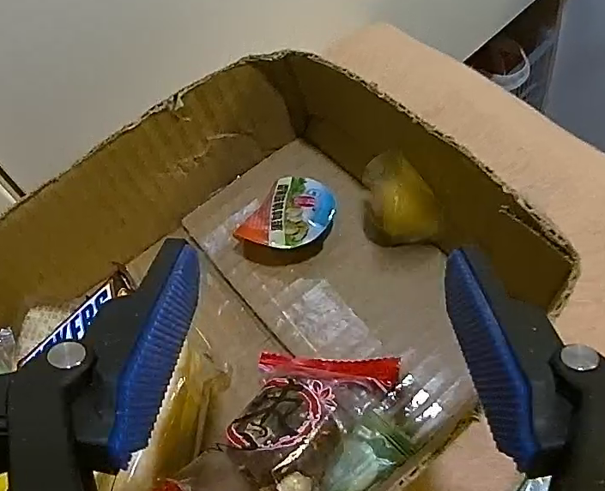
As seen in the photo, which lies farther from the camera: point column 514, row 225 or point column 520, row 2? point column 520, row 2
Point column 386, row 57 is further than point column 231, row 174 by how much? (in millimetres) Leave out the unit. 41
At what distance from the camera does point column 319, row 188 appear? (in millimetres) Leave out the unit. 232
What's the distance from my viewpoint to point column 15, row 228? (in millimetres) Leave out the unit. 206
